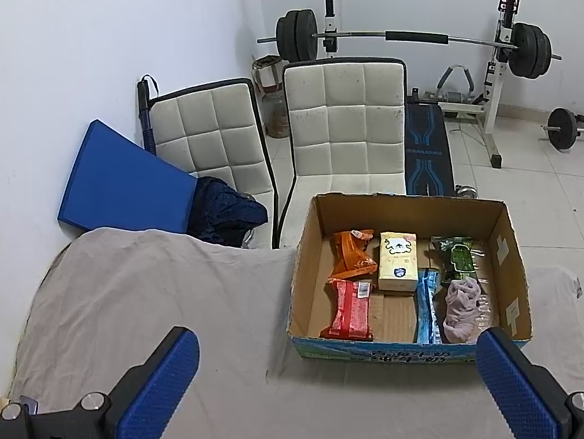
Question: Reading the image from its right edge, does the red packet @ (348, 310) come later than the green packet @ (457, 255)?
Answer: yes

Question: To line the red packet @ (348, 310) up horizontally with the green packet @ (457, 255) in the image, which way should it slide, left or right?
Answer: right

